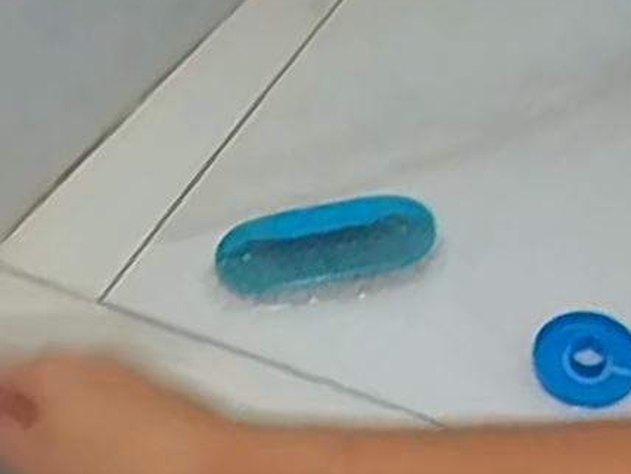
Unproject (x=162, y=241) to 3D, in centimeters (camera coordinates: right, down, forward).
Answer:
(-9.1, 0.2, 68.5)

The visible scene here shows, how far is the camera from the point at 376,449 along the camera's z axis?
0.395 m

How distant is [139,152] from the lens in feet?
2.912

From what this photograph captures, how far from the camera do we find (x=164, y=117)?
0.884 meters

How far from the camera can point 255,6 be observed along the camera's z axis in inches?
33.54

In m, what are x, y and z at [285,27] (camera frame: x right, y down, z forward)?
(-0.023, -0.163, 0.860)

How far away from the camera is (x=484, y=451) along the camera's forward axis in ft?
1.269

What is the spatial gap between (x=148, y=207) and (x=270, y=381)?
0.336 m

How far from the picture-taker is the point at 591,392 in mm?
566

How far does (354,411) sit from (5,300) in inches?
8.15

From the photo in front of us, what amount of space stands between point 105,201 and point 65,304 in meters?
0.270

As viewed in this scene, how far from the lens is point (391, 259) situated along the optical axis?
2.065ft

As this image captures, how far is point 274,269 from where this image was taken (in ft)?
2.031

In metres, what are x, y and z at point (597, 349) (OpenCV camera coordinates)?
(0.148, 0.059, 0.571)

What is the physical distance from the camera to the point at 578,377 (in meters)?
0.568
